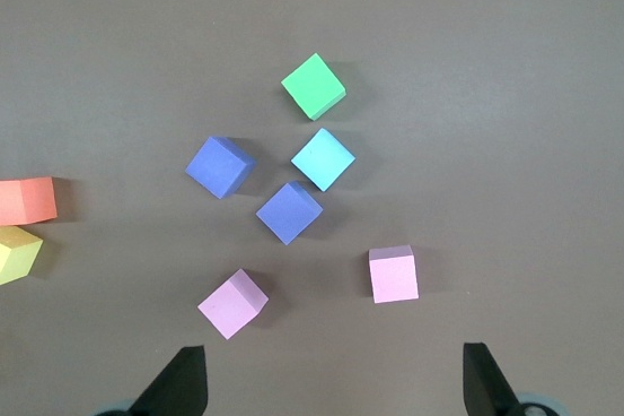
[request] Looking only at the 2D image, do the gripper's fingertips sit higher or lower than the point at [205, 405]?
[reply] higher
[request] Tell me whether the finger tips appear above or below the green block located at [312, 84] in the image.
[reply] below
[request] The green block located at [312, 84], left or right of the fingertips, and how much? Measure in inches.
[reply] 2.0 inches to the left
